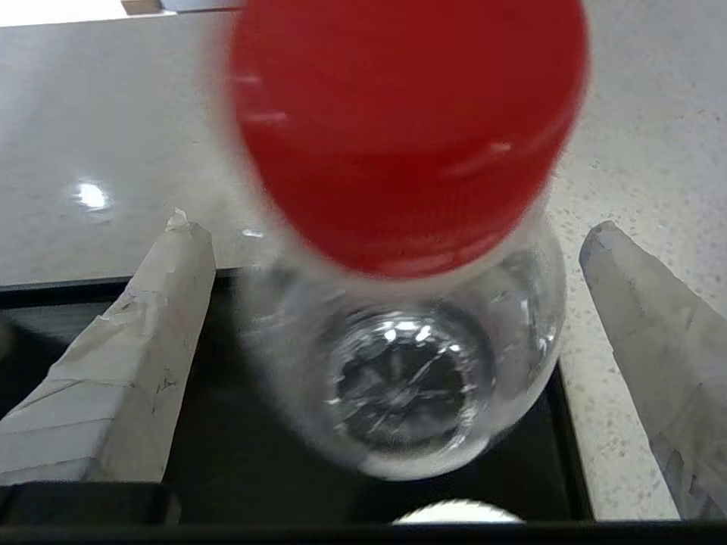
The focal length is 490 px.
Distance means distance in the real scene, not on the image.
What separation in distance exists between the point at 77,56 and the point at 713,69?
0.40 m

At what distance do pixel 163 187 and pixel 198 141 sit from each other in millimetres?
35

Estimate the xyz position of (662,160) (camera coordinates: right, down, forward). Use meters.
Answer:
(0.162, -0.061, 0.267)

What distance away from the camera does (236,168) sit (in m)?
0.29

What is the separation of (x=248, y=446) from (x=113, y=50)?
27.8cm

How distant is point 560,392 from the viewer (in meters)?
0.22

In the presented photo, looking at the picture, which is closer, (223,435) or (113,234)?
(223,435)

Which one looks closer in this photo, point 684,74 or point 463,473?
point 463,473

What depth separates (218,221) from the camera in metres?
0.27

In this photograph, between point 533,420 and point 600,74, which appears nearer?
point 533,420

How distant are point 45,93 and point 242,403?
251 millimetres

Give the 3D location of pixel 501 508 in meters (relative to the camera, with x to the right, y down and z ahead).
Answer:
(0.057, 0.097, 0.202)

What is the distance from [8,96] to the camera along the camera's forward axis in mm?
321

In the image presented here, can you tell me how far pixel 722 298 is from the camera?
0.23 meters

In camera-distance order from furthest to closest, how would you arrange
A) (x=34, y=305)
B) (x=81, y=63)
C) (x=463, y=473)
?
(x=81, y=63)
(x=34, y=305)
(x=463, y=473)

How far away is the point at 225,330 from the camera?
0.806 ft

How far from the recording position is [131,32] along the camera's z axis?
13.26 inches

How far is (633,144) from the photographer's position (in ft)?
0.89

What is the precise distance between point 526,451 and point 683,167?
0.576 feet

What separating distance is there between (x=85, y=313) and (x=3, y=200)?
9.9 cm

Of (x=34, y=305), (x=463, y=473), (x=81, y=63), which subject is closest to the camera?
(x=463, y=473)

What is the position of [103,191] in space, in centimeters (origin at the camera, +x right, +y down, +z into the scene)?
(-15.1, -4.7, 28.6)

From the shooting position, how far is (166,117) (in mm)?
303
